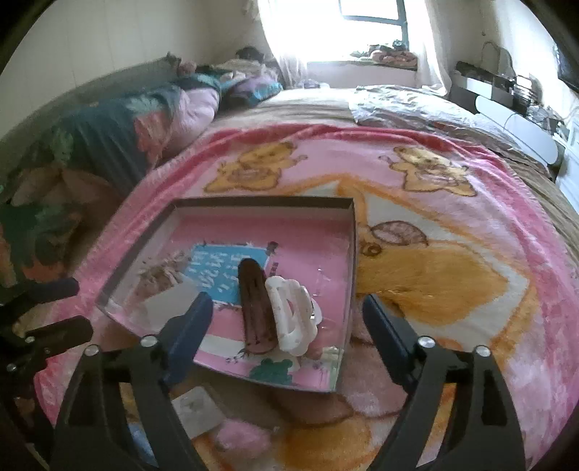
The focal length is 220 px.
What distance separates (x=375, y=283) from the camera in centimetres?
22.5

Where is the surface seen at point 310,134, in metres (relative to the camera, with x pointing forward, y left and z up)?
(0.540, -0.061, 0.274)

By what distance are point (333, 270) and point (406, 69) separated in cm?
279.2

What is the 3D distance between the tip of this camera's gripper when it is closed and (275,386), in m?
0.07

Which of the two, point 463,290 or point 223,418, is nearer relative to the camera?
point 223,418

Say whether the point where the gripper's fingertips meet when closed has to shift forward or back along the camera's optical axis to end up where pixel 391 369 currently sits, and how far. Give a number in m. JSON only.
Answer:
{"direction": "back", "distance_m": 0.057}

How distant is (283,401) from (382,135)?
568 millimetres

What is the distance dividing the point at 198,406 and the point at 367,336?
16.8 centimetres

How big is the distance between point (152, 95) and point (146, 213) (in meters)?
0.39

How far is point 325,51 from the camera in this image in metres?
1.96

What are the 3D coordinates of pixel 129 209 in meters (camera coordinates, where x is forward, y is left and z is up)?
(0.414, 0.363, 0.065)

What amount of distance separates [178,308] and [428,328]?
25.6cm

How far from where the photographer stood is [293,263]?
25.7cm

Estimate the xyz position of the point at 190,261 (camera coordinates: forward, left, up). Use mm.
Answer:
(280, 131, -32)

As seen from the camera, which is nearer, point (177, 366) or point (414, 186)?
point (177, 366)

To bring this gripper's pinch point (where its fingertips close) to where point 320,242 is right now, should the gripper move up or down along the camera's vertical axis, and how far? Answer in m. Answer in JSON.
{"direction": "up", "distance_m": 0.031}

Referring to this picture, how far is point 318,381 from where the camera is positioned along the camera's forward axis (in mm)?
159

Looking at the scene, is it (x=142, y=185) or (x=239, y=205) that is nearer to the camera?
(x=239, y=205)

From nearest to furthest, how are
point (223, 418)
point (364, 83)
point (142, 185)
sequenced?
point (223, 418) < point (142, 185) < point (364, 83)

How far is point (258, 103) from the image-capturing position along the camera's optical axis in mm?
1071

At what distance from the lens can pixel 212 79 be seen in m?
0.88

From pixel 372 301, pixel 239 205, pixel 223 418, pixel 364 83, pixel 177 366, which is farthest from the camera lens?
pixel 364 83

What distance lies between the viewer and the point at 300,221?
30.5 cm

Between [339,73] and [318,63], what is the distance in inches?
10.75

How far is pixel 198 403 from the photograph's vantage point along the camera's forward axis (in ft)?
0.46

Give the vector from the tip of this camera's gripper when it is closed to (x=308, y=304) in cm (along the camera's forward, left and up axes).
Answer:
(5.2, -1.7, -1.9)

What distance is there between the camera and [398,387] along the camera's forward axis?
5.59 inches
